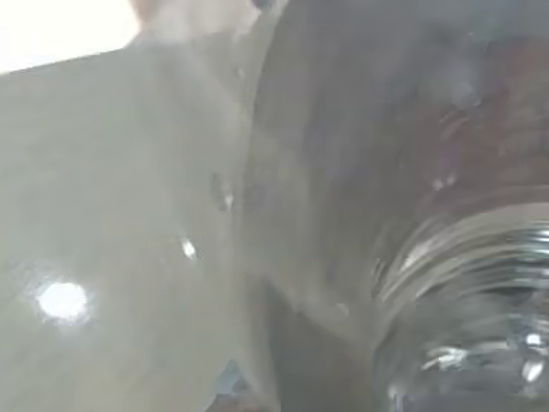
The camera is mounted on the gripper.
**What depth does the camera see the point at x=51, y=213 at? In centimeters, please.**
40.2 centimeters

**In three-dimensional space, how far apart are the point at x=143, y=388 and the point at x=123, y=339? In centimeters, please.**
2.4 centimeters

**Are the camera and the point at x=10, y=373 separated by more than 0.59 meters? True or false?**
false

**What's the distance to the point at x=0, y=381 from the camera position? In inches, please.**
14.5 inches

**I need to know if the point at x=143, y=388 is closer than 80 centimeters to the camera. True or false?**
true

